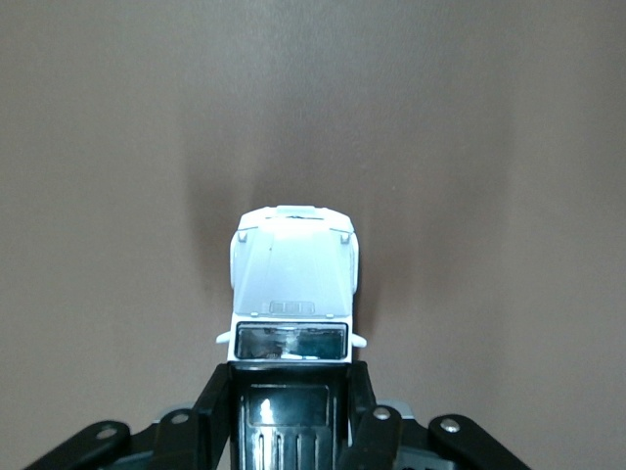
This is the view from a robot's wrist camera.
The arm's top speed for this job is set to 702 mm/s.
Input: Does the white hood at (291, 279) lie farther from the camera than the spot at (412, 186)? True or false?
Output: False
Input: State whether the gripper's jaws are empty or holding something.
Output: Holding something.
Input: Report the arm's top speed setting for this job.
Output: 702 mm/s
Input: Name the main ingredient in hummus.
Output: Chickpeas.
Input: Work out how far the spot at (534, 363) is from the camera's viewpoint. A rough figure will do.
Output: Estimated at 182mm.
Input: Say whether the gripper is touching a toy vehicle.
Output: Yes, it is.
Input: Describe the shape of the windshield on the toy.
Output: The windshield is a wide rectangle.
